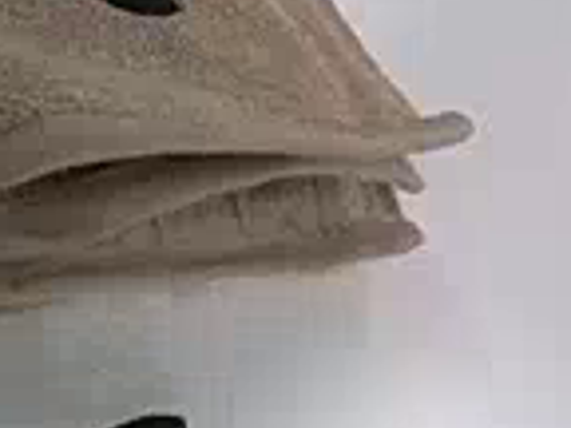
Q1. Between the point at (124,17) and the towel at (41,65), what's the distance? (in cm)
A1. 3.7 cm

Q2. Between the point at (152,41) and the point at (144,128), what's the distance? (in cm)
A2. 6.4 cm

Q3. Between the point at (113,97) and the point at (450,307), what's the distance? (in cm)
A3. 14.1 cm

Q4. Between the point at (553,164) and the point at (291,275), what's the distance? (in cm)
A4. 15.2 cm

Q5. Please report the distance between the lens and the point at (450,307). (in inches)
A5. 12.6 in

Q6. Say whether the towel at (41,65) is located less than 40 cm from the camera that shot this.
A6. Yep

